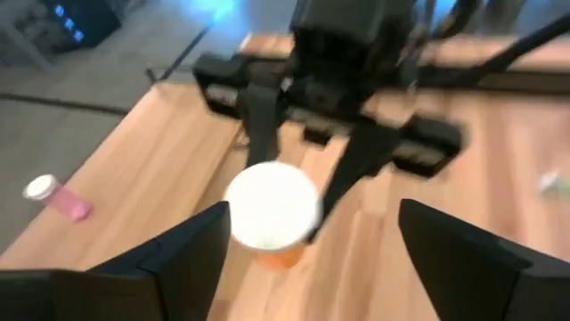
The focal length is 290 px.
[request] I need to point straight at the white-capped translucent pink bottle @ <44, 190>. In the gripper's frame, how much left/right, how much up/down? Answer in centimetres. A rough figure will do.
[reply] left by 26 cm / down by 7 cm
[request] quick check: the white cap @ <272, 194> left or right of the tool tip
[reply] left
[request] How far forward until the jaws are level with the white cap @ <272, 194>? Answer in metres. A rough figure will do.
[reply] ~0.03 m
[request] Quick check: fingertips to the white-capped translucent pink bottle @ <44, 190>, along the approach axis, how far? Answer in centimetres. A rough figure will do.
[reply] ~16 cm
